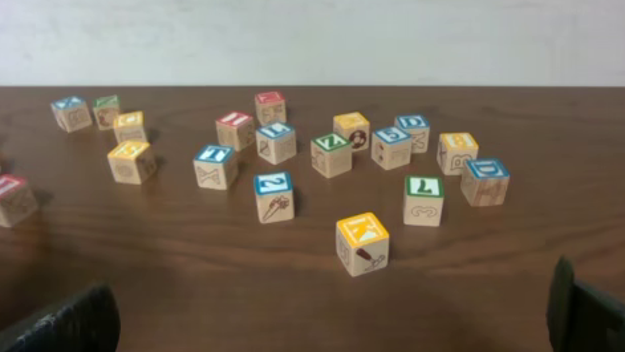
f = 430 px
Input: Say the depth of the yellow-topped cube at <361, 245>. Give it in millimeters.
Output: 301 mm
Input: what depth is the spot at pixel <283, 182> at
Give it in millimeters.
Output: 362 mm
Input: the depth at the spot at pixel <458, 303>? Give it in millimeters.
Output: 293 mm
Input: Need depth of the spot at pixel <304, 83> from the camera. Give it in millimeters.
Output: 615 mm
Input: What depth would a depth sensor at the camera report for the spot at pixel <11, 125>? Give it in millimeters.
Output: 539 mm
